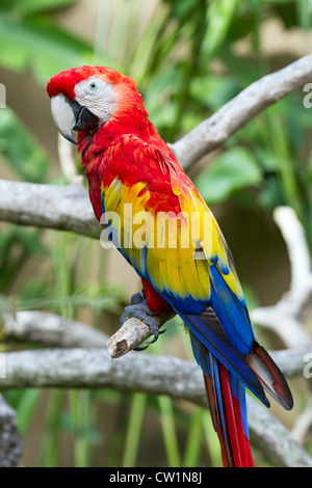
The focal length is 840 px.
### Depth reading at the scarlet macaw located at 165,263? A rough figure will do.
About 1.2 meters from the camera.

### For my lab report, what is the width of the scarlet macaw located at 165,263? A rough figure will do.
Close to 0.2 meters.

